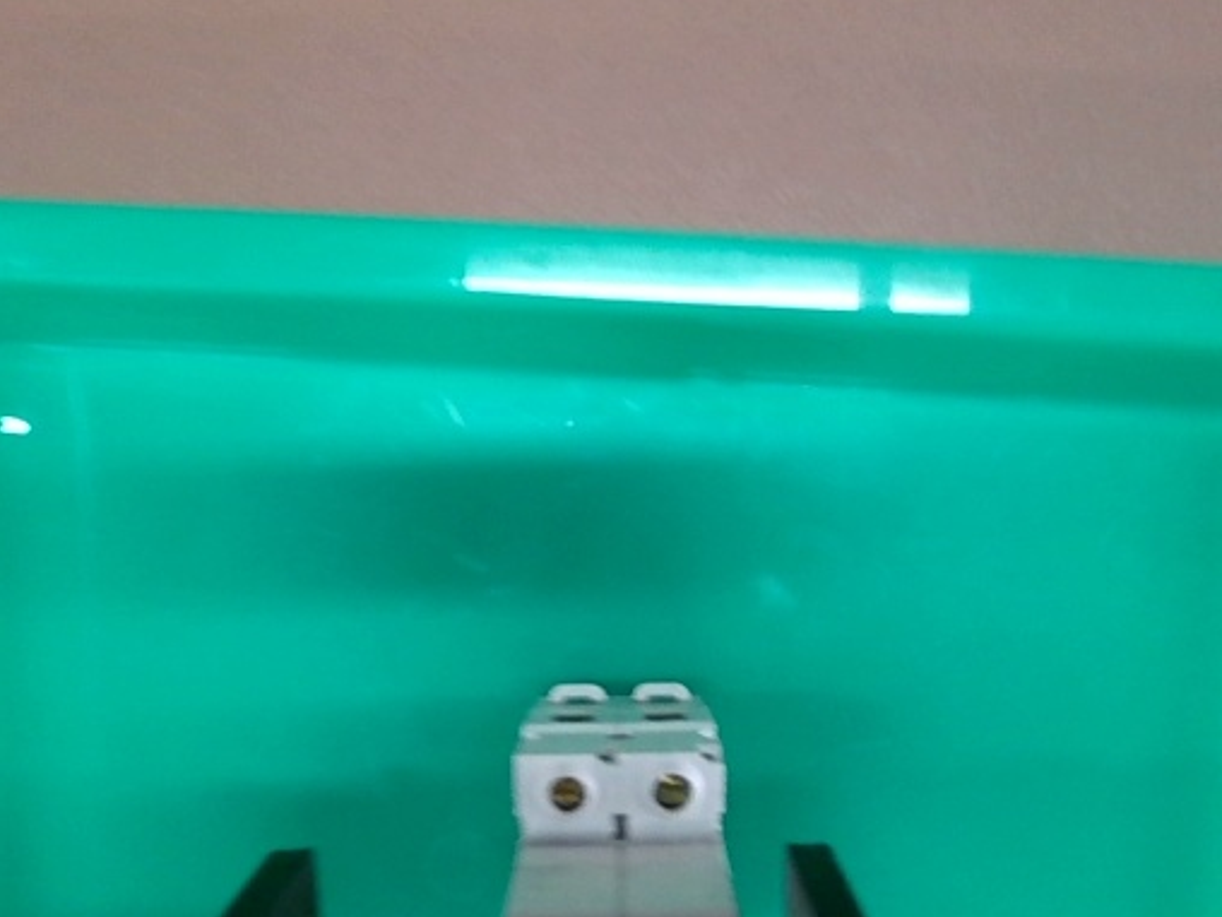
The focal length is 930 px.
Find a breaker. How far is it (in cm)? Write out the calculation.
Pixel: (619, 910)
Edges: (508, 896), (732, 896)
Span in pixels = 732 − 508 = 224 px
Real span ≈ 3.6 cm
Depth = focal length × real span / span in pixels = 930 × 3.6 / 224 = 14.9 cm
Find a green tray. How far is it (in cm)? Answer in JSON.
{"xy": [234, 513], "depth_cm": 19.9}
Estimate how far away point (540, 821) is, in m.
0.163
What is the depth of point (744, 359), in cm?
18.4
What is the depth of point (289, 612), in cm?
20.2
